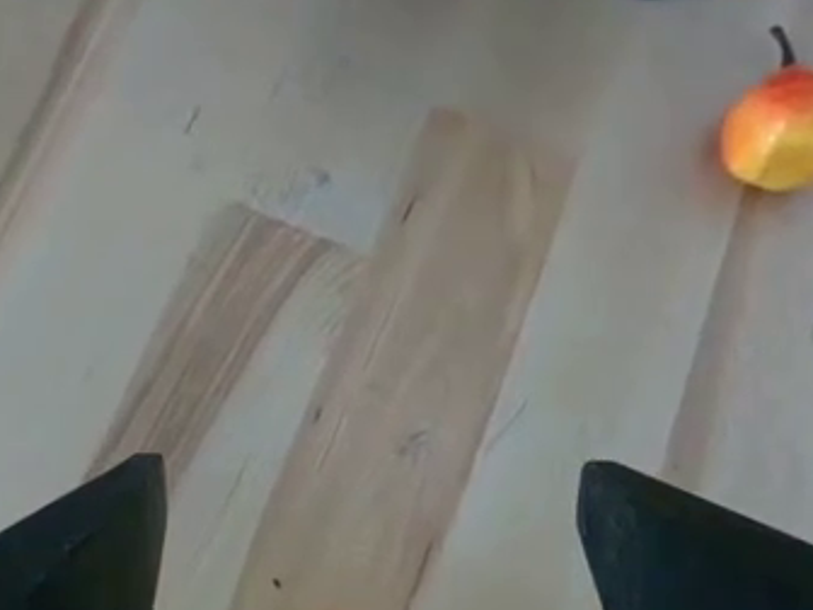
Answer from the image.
The side offset from the fingertips to the elongated orange-yellow fruit located at (794, 119) works out to one hundred eight millimetres right.
The up/down move of the end effector in its own frame that lines it up with the elongated orange-yellow fruit located at (794, 119) is forty-four millimetres up.
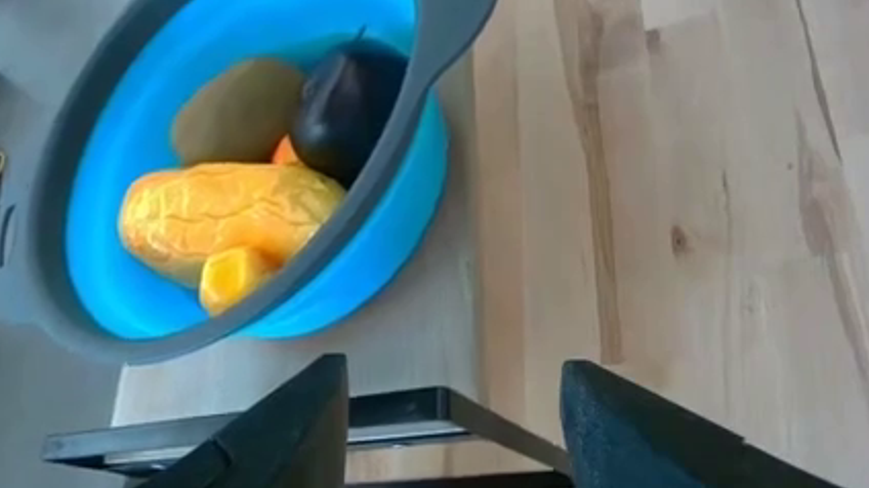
The side offset from the fingertips to the fruit located at (355, 78) works out to twenty-six millimetres left.
The up/down move of the end effector in its own frame that lines it up with the fruit located at (355, 78) is thirty-seven millimetres up.
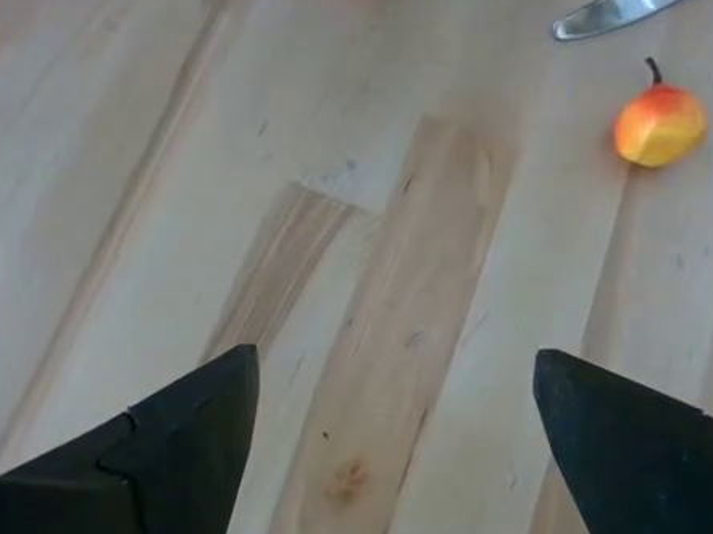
The side offset from the fingertips to the knife located at (610, 20) works out to one hundred two millimetres right.
The up/down move of the end effector in its own frame that lines it up with the elongated orange-yellow fruit located at (663, 120) is forty-five millimetres up.
